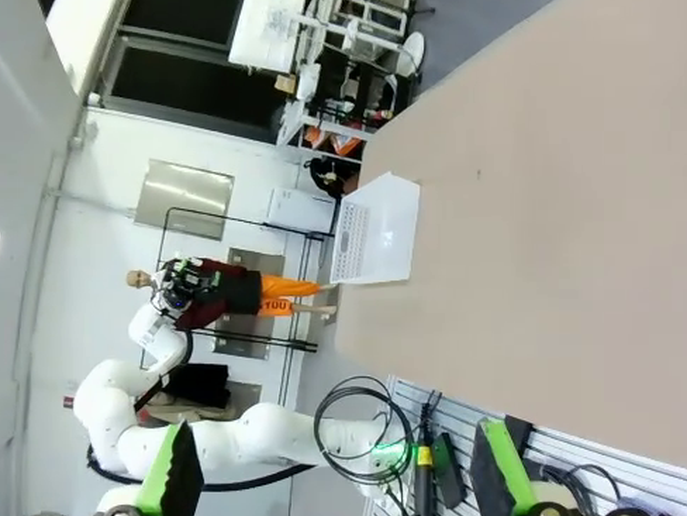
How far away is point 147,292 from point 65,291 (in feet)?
2.392

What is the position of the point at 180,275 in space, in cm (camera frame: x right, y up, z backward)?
(-44.3, -4.6, -134.9)

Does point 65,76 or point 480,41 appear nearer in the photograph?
point 480,41

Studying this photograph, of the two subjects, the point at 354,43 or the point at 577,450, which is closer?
the point at 577,450

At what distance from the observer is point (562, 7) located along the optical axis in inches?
25.45

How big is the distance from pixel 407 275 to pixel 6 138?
293.6 centimetres

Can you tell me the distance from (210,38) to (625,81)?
4598 millimetres

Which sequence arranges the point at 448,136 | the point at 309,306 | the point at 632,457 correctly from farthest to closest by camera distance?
the point at 309,306
the point at 448,136
the point at 632,457

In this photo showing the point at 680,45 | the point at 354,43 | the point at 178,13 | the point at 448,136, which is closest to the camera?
the point at 680,45

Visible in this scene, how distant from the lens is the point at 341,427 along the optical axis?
1098 mm

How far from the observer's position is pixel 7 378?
10.831 feet

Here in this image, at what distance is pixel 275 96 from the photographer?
465.0 centimetres

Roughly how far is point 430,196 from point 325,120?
2527mm

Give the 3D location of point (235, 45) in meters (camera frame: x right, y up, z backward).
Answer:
(-0.699, 1.397, -3.125)

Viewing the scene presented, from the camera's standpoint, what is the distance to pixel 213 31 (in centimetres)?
442.8

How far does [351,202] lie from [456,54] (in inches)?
80.60

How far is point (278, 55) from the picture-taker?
3216mm

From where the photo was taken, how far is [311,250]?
14.991ft

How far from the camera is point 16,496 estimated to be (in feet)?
11.411

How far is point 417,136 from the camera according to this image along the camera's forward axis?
3.522ft

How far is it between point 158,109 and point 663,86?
4.496 m

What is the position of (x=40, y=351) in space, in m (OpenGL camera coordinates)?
(-2.588, -0.773, -3.790)

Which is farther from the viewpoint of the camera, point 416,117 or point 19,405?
point 19,405
